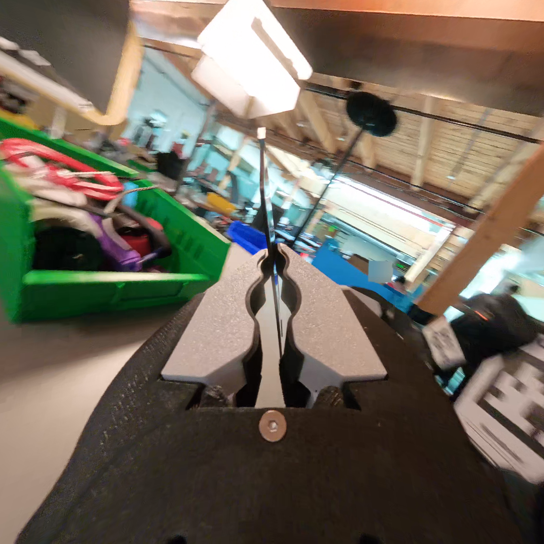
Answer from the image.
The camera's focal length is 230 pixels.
**Who's farther from the camera here, the point at <115, 244> or the point at <201, 28>?
[a] the point at <201, 28>
[b] the point at <115, 244>**
[a]

**How far from the camera would you say the point at <121, 127> is?
[a] 1.29 meters
[b] 1.89 meters**
[b]

**Estimate the camera's range to the point at <168, 185>.
[a] 0.48 meters
[b] 1.03 meters
[c] 0.22 meters
[d] 2.22 meters**
[d]

